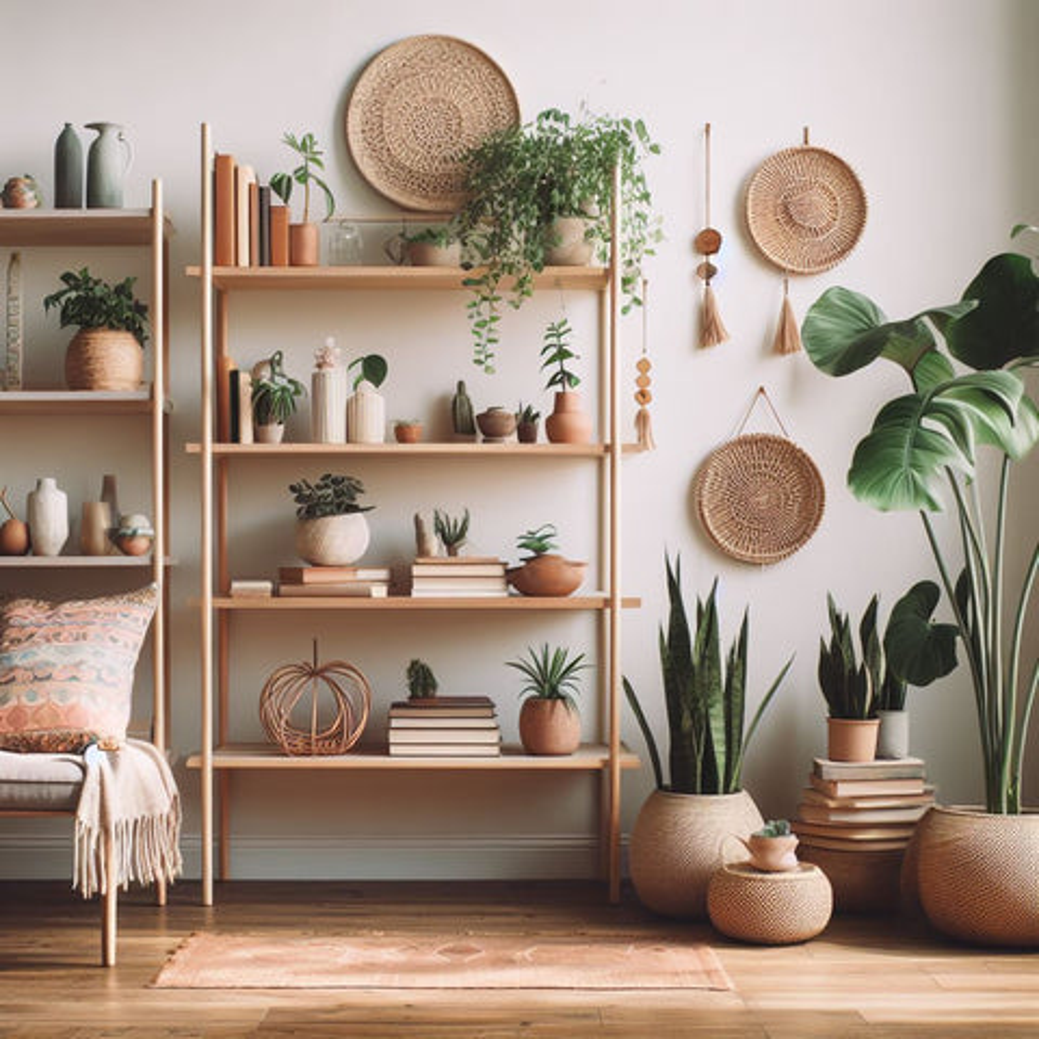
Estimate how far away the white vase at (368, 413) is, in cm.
386.7
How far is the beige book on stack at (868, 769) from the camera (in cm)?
373.2
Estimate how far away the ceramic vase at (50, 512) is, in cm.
385.5
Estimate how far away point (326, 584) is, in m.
3.79
